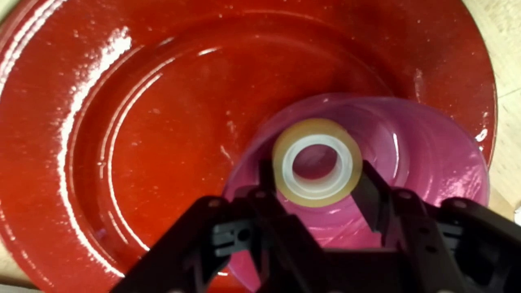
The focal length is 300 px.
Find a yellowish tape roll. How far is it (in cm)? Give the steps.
Position in the image: (311, 192)
Edges: (310, 118), (324, 206)
Span in the image = sqrt((324 - 310)^2 + (206 - 118)^2) = 89 px
Real span: about 4.7 cm
Depth = focal length * real span / span in the image = 300 * 4.7 / 89 = 15.8 cm
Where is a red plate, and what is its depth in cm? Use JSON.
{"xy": [145, 82], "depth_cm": 14.2}
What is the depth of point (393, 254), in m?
0.09
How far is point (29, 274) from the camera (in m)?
0.17
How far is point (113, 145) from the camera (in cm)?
15.4
